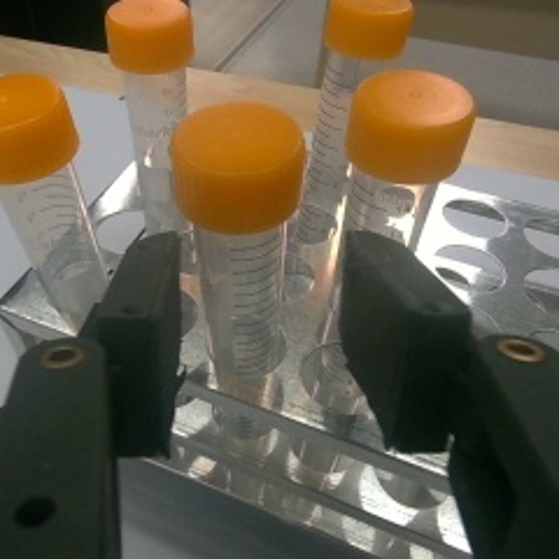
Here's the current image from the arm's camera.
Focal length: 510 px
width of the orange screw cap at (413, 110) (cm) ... 2.0
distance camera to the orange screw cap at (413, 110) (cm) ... 8.4
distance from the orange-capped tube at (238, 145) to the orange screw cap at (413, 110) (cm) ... 3.1
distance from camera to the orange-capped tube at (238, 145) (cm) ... 7.8
